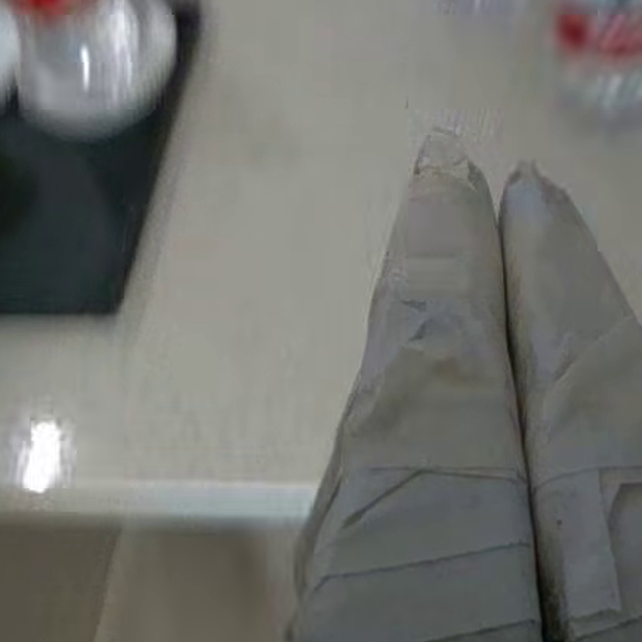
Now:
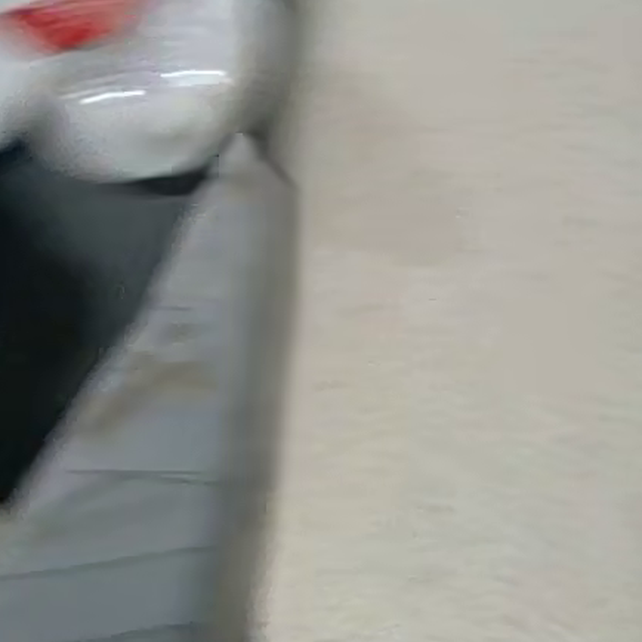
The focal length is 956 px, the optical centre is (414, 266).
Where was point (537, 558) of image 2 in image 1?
[322, 332]
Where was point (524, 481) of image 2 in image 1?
[315, 289]
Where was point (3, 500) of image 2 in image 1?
out of view
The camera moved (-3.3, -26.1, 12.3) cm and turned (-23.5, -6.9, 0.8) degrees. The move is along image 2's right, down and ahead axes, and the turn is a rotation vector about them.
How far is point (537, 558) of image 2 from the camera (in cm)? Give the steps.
Same point in image 1: (322, 332)
Lens distortion: small
With the camera's turn undone = (322, 332) rotated by (23.5, 6.9, -0.8) degrees = (435, -73)
Parallax in y = -73 - 558 = -631 px
Pixels from centre = -73 - 266 = -339 px
Depth = (focal length * move down - pixels from centre * move ahead) / parallax = (956 * (-26.1) - (-339) * 12.3) / (-631) = (-24951.6 - (-4169.7)) / (-631) = -20781.9 / (-631) = 32.9 cm
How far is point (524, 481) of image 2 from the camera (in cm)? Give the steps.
Same point in image 1: (315, 289)
Lens distortion: small
With the camera's turn undone = (315, 289) rotated by (23.5, 6.9, -0.8) degrees = (426, -121)
Parallax in y = -121 - 481 = -602 px
Pixels from centre = -121 - 266 = -387 px
Depth = (focal length * move down - pixels from centre * move ahead) / parallax = (956 * (-26.1) - (-387) * 12.3) / (-602) = (-24951.6 - (-4760.1)) / (-602) = -20191.5 / (-602) = 33.5 cm
